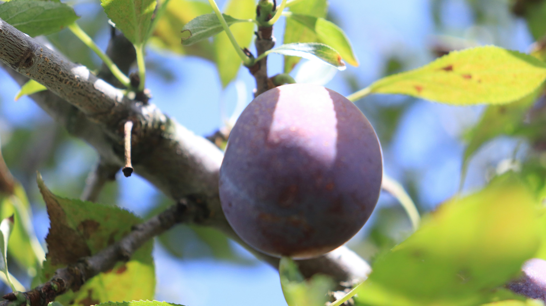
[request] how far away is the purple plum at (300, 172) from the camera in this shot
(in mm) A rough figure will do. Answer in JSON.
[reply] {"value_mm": 115}
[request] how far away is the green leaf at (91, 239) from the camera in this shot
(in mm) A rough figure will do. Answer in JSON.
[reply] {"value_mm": 154}
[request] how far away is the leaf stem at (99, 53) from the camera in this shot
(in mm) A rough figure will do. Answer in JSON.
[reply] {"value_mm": 158}
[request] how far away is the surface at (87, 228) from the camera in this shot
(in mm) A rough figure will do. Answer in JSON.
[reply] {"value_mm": 152}
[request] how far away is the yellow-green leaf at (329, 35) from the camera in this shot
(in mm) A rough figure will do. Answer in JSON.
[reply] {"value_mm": 150}
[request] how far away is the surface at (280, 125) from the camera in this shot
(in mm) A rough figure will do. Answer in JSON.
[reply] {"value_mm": 120}
